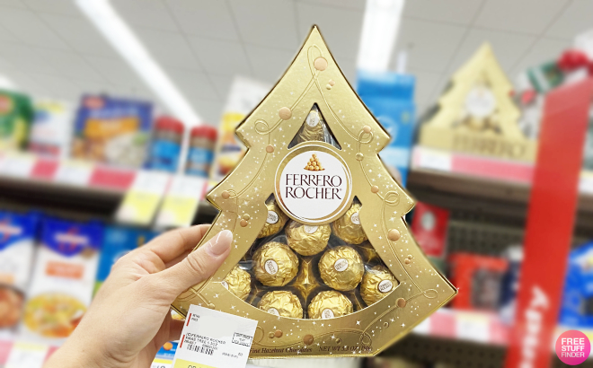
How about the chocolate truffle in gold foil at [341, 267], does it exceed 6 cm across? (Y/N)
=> N
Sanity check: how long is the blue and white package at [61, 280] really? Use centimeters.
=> Around 17 cm long.
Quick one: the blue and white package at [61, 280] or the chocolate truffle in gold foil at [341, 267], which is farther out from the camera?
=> The blue and white package is further.
